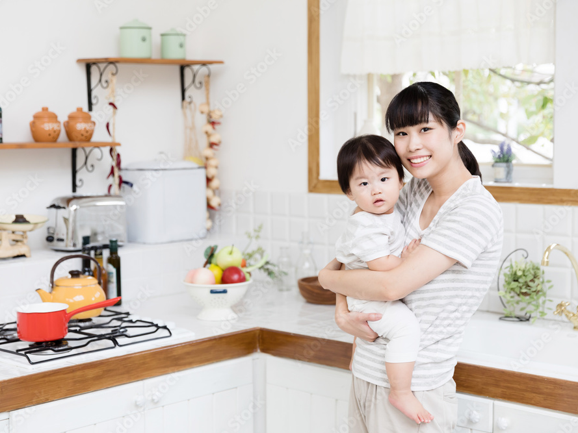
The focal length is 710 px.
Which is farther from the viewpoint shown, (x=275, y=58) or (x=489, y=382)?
(x=275, y=58)

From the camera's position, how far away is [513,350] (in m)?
2.28

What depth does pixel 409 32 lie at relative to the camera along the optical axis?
2.74 metres

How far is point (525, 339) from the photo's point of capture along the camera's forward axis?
7.46 ft

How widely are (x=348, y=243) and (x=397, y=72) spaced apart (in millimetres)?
1326

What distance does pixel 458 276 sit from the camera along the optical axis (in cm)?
161

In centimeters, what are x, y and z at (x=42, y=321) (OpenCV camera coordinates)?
(-68, 29, 197)

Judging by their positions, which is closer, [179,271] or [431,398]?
[431,398]

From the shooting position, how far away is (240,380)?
231 centimetres

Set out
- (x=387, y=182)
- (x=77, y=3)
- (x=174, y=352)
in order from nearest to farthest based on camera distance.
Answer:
(x=387, y=182) → (x=174, y=352) → (x=77, y=3)

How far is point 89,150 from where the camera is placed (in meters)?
2.93

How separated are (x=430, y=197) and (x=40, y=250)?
1.63 m

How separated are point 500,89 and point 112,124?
159 centimetres

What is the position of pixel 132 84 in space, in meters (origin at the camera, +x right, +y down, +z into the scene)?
(-0.68, -0.57, 3.08)

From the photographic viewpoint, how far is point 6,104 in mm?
2652

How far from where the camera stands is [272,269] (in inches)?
120

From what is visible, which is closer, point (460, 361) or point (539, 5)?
point (460, 361)

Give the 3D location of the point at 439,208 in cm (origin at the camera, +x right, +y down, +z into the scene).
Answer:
(36, -2, 170)

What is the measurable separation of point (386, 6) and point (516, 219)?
39.1 inches

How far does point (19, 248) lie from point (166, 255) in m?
0.61

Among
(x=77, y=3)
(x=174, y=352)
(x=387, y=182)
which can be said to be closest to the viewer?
(x=387, y=182)

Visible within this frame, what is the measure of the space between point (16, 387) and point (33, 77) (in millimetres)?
1392

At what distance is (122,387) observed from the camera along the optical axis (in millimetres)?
1993
